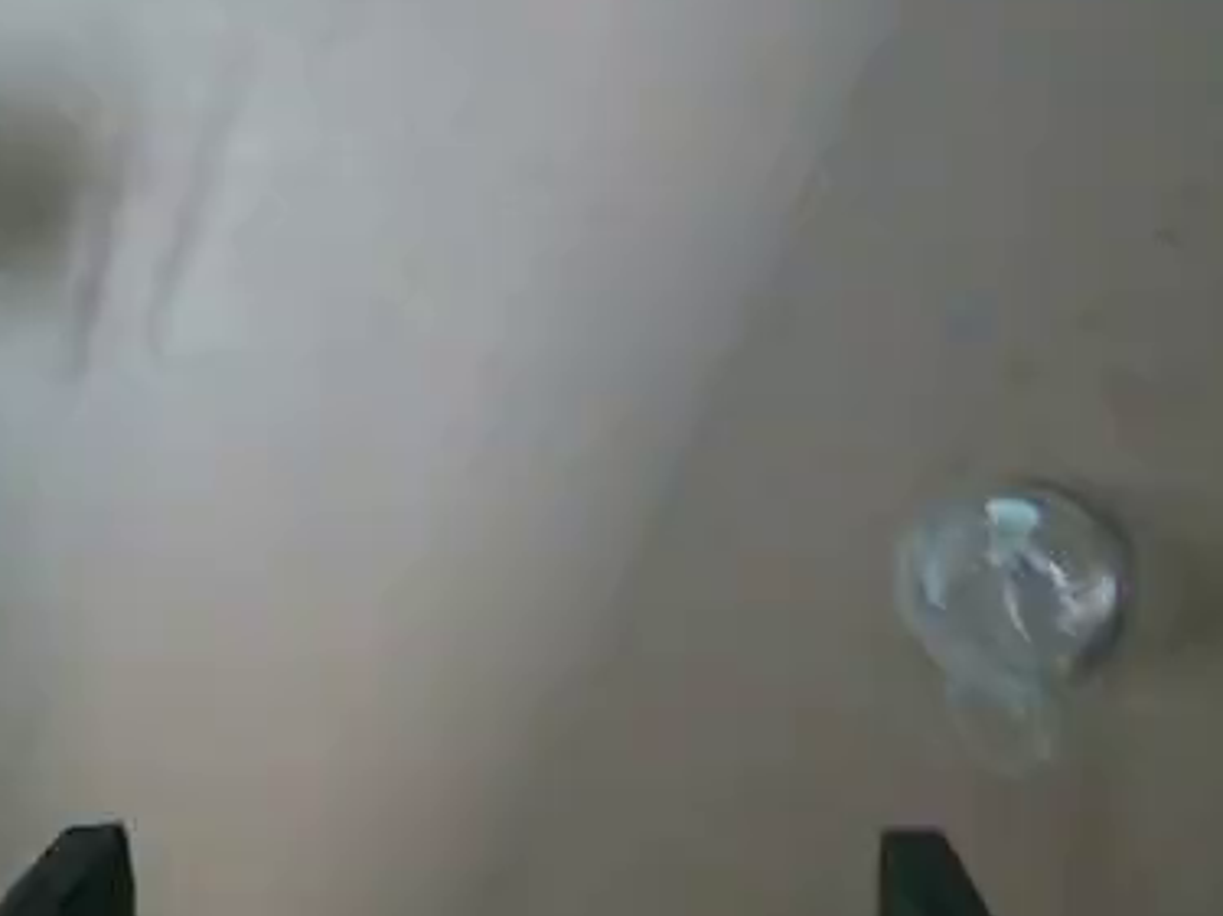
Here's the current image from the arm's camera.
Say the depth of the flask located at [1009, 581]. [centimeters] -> Approximately 52 cm.
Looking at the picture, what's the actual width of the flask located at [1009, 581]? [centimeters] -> Approximately 9 cm.
